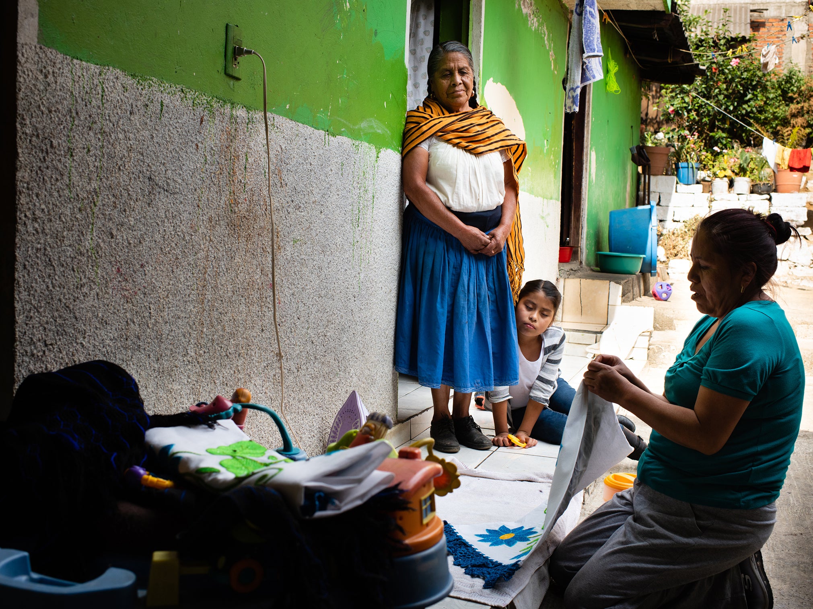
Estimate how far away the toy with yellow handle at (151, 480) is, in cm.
117.0
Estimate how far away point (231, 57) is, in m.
2.16
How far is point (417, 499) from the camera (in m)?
1.18
